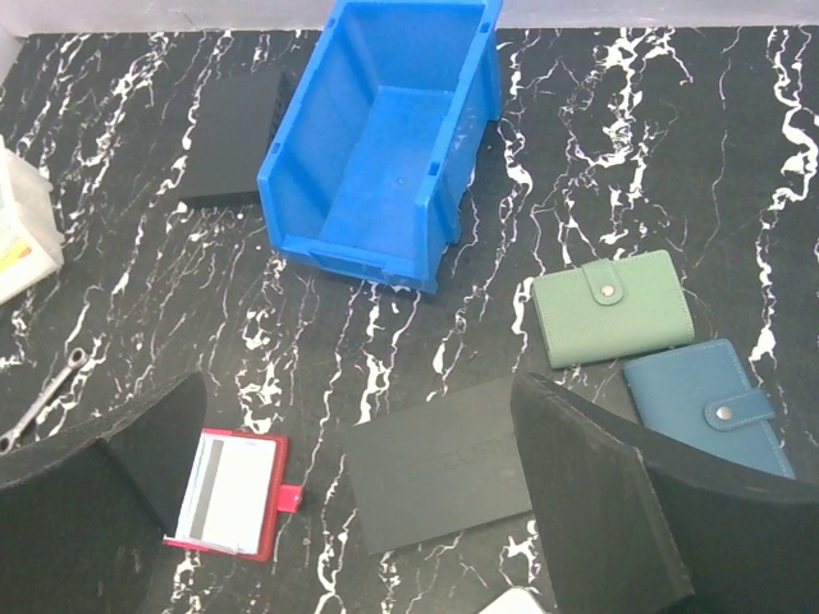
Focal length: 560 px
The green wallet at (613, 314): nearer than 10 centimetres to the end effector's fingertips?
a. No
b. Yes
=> a.
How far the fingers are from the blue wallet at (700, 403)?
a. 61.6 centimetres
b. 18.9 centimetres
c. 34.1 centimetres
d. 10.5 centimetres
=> c.
